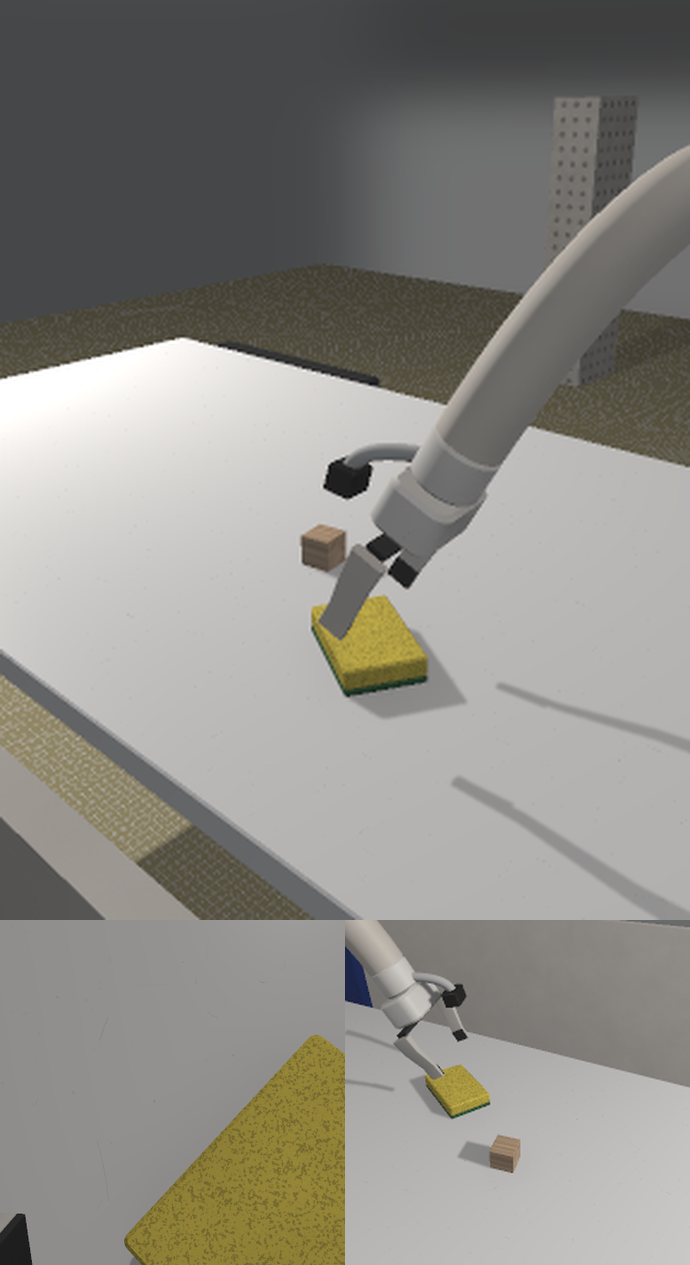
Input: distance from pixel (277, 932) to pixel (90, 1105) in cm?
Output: 13 cm.
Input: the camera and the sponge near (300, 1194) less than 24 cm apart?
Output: Yes.
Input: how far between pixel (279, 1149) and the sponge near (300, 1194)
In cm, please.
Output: 2 cm.
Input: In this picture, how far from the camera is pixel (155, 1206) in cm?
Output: 14 cm.
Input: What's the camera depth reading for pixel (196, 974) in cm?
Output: 18 cm.
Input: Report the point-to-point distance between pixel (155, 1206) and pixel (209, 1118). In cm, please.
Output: 5 cm.
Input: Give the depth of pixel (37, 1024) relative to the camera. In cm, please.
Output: 19 cm.
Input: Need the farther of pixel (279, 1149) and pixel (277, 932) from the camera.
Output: Pixel (277, 932).
